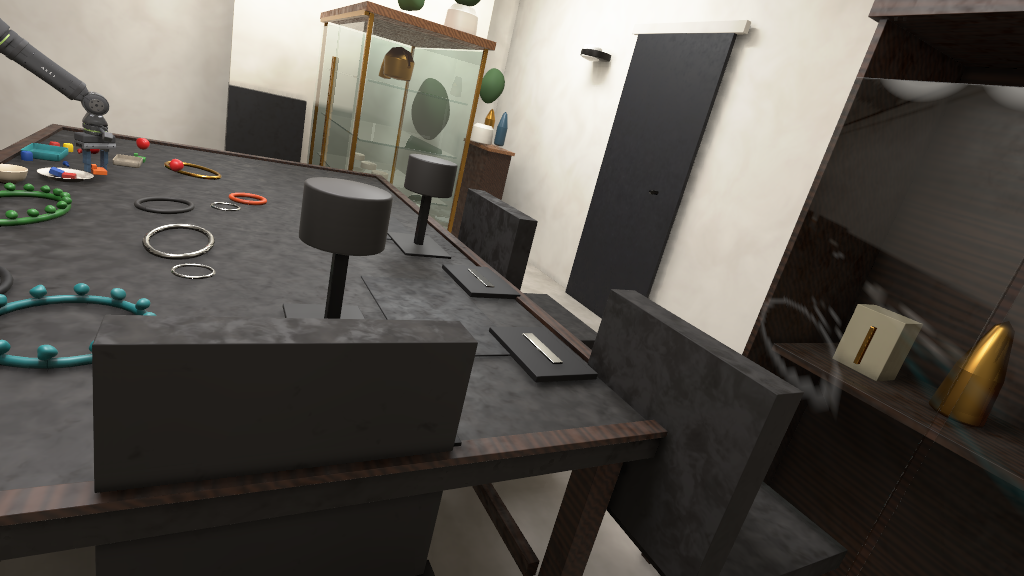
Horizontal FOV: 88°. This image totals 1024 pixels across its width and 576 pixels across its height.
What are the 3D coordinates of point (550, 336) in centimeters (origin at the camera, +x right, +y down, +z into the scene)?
(10.6, 13.3, 144.6)

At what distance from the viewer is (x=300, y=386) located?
0.717 metres

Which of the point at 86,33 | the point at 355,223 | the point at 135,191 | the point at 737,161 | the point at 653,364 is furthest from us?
the point at 86,33

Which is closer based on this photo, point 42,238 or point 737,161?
point 42,238

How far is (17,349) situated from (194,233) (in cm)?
77.7

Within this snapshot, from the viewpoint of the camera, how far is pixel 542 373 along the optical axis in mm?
1224

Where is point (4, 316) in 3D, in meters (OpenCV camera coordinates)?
(-0.939, 0.053, 0.975)

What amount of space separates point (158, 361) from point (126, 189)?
63.75 inches

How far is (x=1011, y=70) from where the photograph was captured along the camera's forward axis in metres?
1.433

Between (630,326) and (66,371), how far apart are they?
1078mm

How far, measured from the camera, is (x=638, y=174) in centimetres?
383.6

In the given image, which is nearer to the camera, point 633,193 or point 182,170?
point 182,170

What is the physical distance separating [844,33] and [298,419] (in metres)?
3.158

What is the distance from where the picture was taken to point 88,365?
35.40 inches

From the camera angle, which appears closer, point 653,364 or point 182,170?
point 653,364

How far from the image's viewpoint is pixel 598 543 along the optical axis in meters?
1.848

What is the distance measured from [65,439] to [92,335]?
1.051 feet

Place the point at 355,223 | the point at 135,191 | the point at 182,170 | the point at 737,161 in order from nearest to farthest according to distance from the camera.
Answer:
1. the point at 355,223
2. the point at 135,191
3. the point at 182,170
4. the point at 737,161

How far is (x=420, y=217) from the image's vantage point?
6.500 ft

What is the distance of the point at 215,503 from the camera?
71.6cm

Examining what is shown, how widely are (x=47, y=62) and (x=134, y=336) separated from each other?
166.6 centimetres

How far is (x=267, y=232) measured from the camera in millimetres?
1783

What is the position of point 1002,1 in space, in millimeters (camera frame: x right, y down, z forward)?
(1014, -592, 1090)
